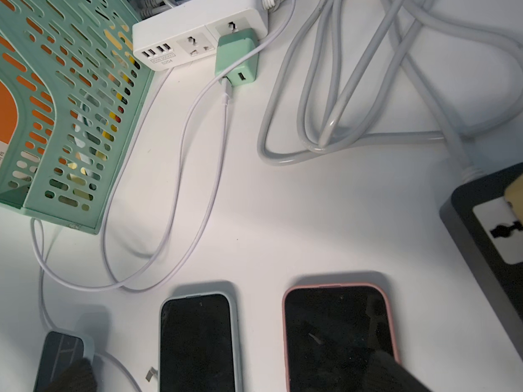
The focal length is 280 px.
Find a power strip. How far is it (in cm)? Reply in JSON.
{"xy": [176, 36], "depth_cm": 31.6}
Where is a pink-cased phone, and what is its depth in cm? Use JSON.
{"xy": [327, 285], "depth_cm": 21.0}
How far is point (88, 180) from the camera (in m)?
0.34
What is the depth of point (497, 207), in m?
0.17
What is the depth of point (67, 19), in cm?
28.7
